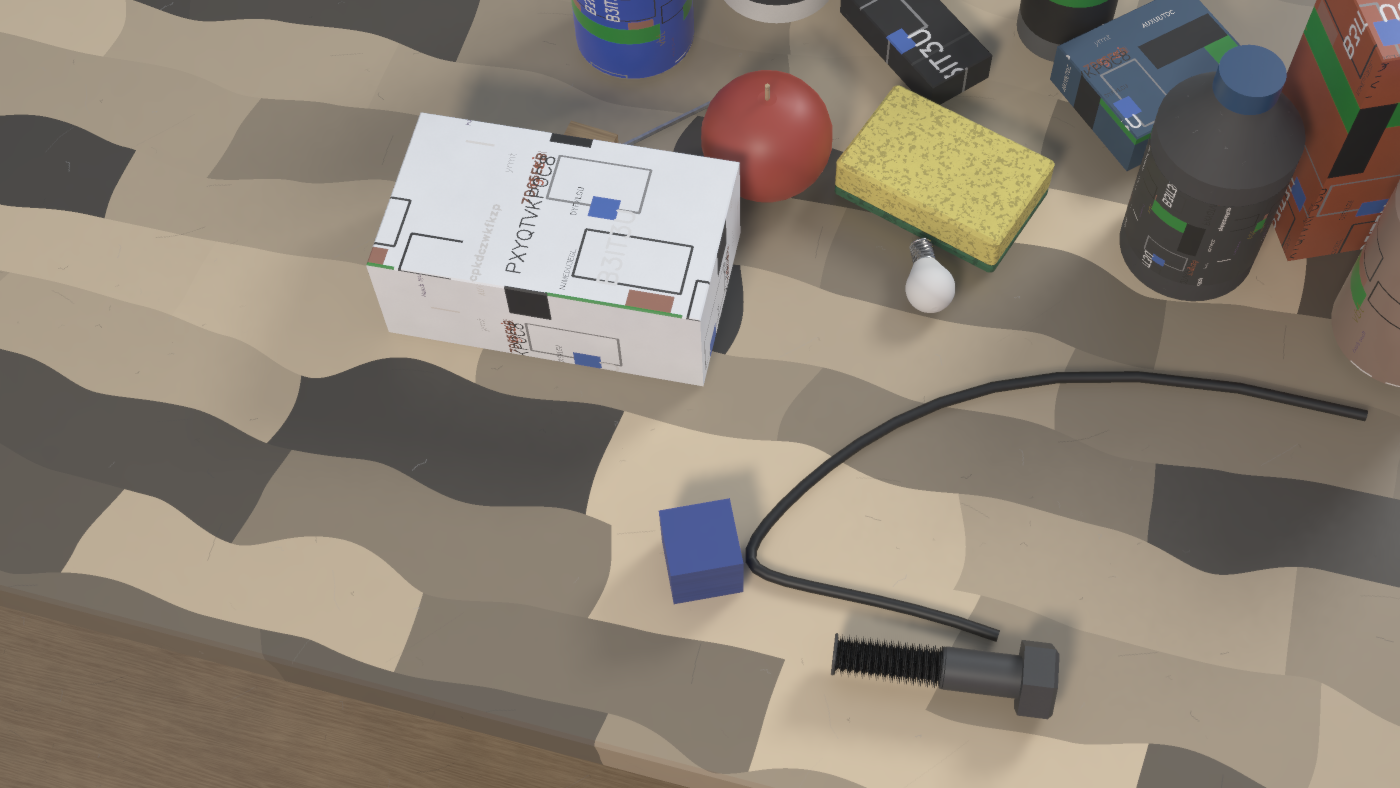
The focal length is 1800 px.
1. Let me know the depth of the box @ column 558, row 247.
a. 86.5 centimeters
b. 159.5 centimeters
a. 86.5 centimeters
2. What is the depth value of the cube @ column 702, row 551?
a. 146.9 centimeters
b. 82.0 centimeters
b. 82.0 centimeters
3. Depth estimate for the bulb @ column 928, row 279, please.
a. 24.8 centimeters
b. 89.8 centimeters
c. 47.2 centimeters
b. 89.8 centimeters
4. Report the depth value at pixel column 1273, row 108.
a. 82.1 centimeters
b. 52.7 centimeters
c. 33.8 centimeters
a. 82.1 centimeters
